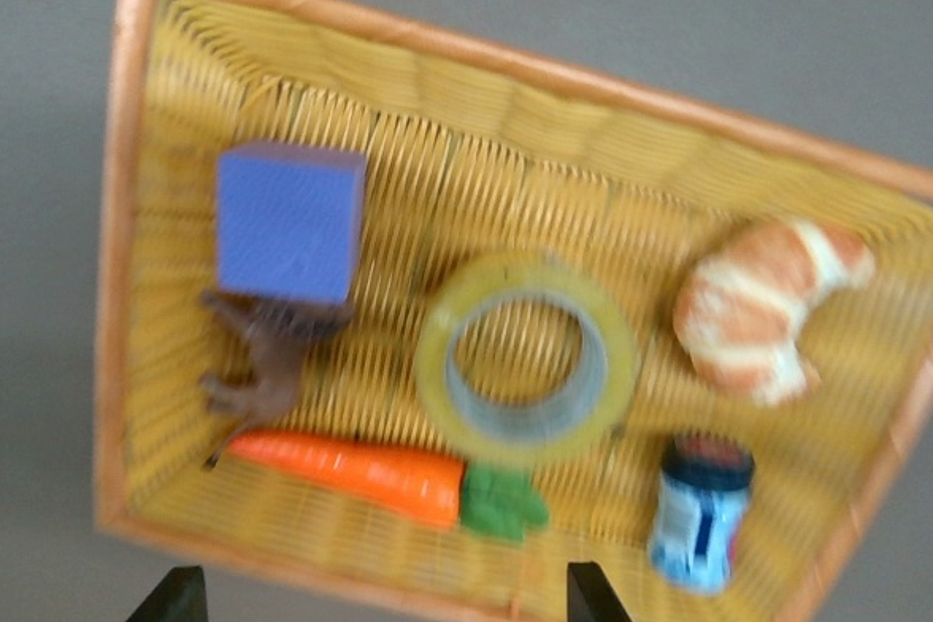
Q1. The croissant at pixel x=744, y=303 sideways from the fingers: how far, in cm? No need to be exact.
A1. right: 16 cm

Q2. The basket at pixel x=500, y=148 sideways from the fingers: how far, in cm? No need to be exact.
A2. right: 5 cm

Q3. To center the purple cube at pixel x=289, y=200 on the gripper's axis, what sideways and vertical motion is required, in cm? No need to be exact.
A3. left: 5 cm; up: 11 cm

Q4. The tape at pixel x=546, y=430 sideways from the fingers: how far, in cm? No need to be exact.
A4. right: 8 cm

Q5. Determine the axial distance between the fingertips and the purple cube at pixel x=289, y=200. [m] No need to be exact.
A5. 0.12 m

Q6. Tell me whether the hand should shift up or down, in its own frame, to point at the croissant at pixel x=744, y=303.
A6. up

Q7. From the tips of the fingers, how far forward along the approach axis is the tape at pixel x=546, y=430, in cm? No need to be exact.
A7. 17 cm

